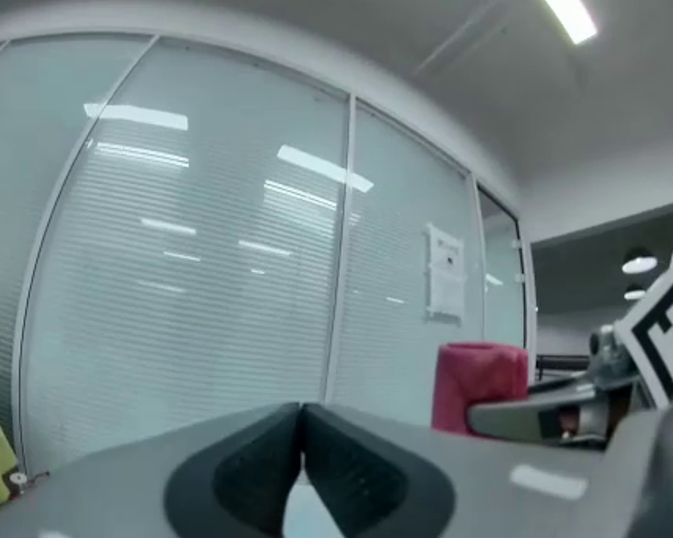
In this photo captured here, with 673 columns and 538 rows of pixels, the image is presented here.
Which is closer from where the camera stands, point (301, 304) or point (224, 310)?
point (224, 310)

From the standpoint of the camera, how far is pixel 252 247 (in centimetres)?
83.7

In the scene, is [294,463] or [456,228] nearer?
[294,463]

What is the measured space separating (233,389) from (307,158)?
1.015m

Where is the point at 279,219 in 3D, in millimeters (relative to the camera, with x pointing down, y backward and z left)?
(-200, -913, 223)

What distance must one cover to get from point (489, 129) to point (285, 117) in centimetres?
262.8

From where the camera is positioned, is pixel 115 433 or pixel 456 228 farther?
pixel 456 228

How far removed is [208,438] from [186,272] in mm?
792

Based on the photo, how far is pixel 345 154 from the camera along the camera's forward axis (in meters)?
1.161

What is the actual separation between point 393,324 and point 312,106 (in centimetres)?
118.6

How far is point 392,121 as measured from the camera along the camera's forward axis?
1.454 meters

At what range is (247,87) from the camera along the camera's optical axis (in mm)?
956

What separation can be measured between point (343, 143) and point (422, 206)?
0.586m

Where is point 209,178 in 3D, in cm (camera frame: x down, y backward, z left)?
(-35.6, -79.6, 47.0)

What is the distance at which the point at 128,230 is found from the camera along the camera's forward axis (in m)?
0.614

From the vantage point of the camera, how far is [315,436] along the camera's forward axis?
8.5 cm

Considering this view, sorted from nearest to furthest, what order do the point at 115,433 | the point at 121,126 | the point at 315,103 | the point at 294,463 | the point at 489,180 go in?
1. the point at 294,463
2. the point at 115,433
3. the point at 121,126
4. the point at 315,103
5. the point at 489,180

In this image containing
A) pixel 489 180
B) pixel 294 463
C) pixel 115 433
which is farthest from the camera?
pixel 489 180

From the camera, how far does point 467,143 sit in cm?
197.6

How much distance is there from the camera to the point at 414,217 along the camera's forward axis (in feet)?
4.400

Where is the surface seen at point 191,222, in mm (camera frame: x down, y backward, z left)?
(-174, -734, 507)

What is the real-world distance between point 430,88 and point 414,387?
7.882 ft

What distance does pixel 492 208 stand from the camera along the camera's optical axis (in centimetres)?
207.8
